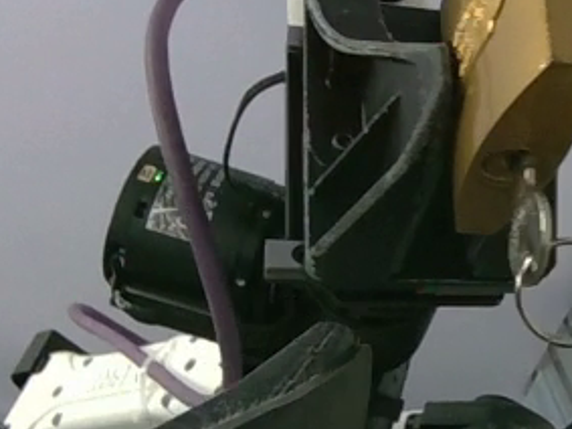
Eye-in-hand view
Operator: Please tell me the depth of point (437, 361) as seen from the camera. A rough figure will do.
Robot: About 77 cm from the camera.
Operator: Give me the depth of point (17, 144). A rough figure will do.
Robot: Looks like 74 cm.
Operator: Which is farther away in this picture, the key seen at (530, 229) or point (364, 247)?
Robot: Point (364, 247) is farther.
